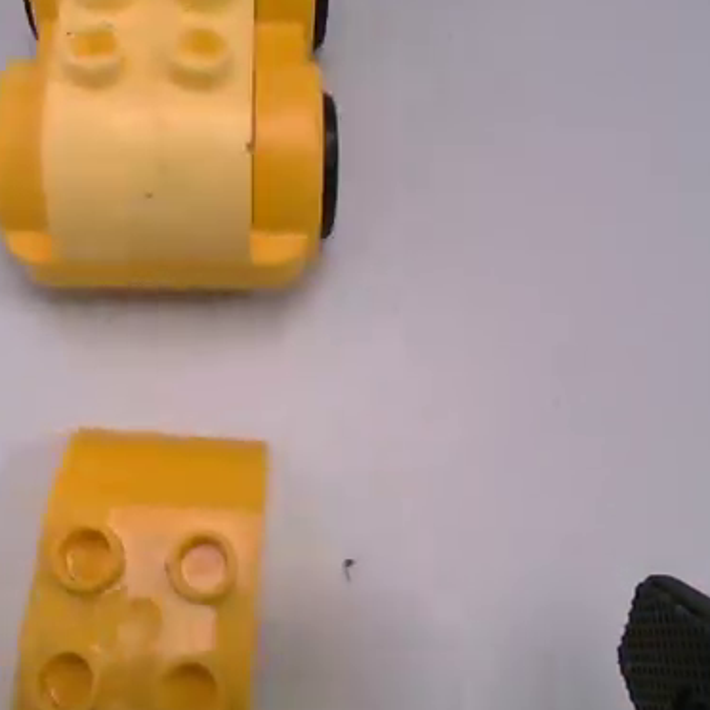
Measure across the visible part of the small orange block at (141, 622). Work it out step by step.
Physical size ~ 3.1 cm
Opposite edges: (26, 614), (256, 631)
Size in pixels = sqrt((256 - 26)**2 + (631 - 614)**2) = 231 px
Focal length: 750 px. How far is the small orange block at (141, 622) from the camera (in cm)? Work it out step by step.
Distance = focal length * physical size / size in pixels = 750 * 3.1 / 231 = 10.1 cm
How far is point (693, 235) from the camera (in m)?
0.151
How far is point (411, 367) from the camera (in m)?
0.139
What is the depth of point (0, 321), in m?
0.141
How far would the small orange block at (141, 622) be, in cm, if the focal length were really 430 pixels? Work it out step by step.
Distance = focal length * physical size / size in pixels = 430 * 3.1 / 231 = 5.8 cm
